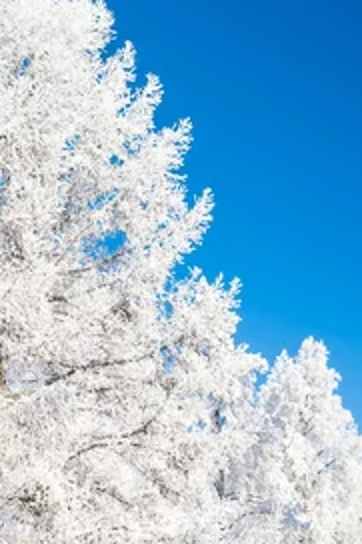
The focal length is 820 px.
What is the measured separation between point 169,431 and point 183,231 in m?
2.67

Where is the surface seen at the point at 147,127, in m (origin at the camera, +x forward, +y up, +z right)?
(11.71, 2.07, -0.49)

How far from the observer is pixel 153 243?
11235 mm

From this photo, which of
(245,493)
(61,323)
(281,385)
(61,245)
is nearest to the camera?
(61,323)

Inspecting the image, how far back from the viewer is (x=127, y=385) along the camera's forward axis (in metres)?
10.5

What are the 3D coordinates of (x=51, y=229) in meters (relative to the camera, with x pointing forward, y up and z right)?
(11.19, 0.59, -1.79)

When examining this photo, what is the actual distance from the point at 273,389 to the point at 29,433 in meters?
22.9

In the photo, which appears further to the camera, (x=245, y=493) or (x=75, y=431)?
(x=245, y=493)

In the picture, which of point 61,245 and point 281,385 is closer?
point 61,245

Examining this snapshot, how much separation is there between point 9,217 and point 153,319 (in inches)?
97.2

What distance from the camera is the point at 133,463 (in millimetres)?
11010

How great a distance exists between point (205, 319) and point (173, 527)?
8.74ft

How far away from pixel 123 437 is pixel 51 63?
5234mm

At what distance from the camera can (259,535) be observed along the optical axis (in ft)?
61.5

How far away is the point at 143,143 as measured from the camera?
37.9ft

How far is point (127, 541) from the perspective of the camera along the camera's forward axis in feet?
32.8

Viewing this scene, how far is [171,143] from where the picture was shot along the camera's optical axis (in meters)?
11.4

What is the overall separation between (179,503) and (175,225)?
3.72 m

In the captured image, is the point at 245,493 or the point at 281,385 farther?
the point at 281,385

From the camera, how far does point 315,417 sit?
30184 mm

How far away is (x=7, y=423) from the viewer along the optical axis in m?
7.44

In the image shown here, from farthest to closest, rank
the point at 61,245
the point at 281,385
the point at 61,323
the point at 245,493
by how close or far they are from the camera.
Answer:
1. the point at 281,385
2. the point at 245,493
3. the point at 61,245
4. the point at 61,323

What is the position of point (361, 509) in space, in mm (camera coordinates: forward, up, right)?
(30268, -8343, 6291)
